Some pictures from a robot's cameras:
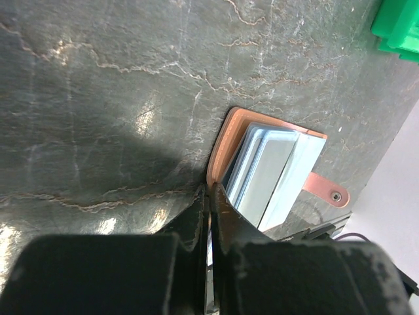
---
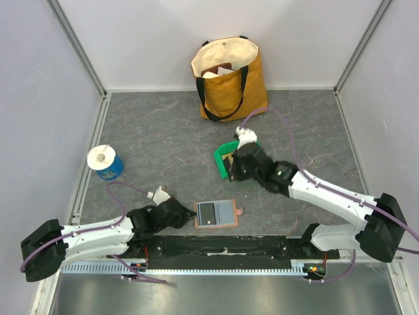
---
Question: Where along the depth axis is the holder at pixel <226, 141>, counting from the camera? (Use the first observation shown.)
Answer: 14.1 cm

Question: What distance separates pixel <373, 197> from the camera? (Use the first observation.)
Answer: 69.2 cm

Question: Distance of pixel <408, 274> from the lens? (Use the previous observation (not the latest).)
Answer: 64.6 cm

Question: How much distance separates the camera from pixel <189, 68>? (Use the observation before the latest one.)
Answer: 10.5 cm

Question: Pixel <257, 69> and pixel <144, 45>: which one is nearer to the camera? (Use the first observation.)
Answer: Pixel <144, 45>

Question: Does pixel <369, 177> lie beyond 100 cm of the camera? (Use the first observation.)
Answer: No

